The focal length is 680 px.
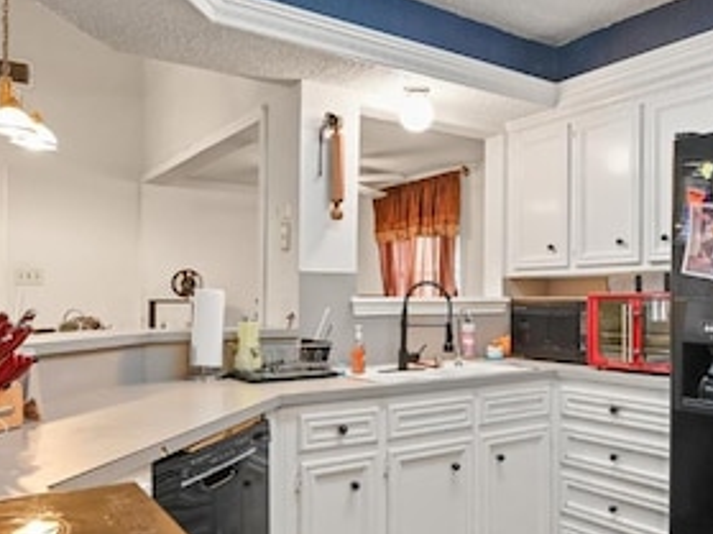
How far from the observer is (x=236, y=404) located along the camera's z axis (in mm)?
2044

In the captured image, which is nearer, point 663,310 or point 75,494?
point 75,494

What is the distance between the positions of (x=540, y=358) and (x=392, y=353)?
0.69 m

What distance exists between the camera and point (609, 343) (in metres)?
2.71

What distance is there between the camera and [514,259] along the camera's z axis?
134 inches

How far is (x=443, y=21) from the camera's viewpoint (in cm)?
297

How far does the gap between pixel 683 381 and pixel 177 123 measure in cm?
353

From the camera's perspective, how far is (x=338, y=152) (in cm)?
302

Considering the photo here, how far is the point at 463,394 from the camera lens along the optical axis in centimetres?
255

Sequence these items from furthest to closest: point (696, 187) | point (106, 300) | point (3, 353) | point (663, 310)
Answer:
point (106, 300)
point (663, 310)
point (696, 187)
point (3, 353)

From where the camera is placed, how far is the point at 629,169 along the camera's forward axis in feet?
9.33

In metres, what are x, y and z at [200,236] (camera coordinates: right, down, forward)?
(-1.14, -0.21, 5.44)

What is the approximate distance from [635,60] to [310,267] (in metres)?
1.64

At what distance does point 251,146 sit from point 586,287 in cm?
210

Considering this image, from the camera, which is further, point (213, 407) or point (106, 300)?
point (106, 300)

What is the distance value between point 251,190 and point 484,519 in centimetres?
380

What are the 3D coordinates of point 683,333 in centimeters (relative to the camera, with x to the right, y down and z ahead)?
(109, 22, 212)

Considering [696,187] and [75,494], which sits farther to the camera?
[696,187]

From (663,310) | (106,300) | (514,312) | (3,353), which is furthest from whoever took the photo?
(106,300)

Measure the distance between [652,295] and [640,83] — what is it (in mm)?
931

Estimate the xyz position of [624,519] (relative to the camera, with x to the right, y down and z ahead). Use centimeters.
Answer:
(104, 98, 245)

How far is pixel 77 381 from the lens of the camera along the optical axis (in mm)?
2383

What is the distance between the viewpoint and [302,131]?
9.77 ft
